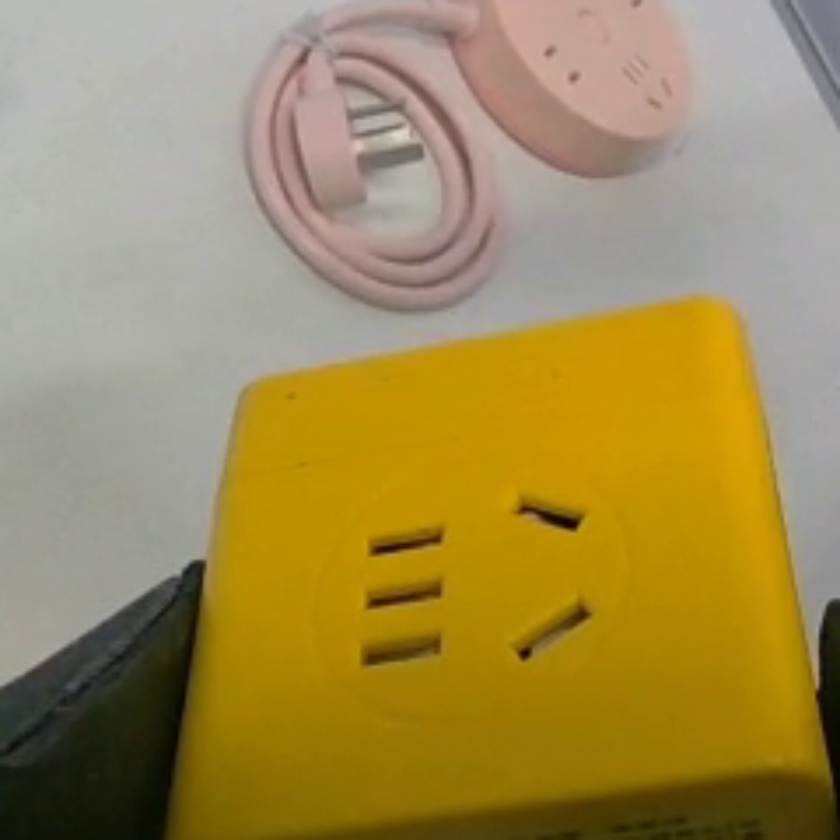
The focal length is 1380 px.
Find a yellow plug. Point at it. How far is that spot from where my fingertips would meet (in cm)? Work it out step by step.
Where the fingertips would meet: pixel (531, 623), depth: about 14.9 cm
Yellow plug: pixel (502, 792), depth: about 11.5 cm
Forward = object depth - fingertip depth = 11.5 - 14.9 = -3.4 cm
Right of the fingertips: about -0.1 cm
Down from the fingertips: about 1.0 cm
Total distance = sqrt(forward^2 + right^2 + down^2) = sqrt((-3.4)^2 + (-0.1)^2 + 1.0^2) = 3.5 cm
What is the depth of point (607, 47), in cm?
53.2
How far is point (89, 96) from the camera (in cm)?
41.0
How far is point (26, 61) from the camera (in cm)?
40.0
